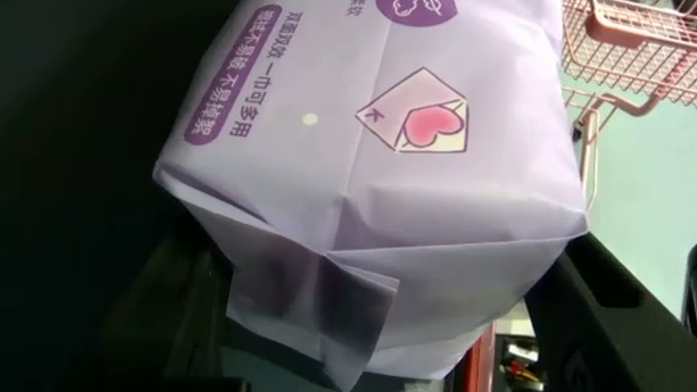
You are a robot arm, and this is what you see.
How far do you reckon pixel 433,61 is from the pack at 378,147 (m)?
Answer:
0.028 m.
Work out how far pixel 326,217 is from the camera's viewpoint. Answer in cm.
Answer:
7.9 cm.
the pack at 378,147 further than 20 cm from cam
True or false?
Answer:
False.
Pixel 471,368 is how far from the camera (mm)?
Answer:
156 mm.
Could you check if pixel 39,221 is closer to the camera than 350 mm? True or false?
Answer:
True.
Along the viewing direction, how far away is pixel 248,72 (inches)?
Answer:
3.9 in.
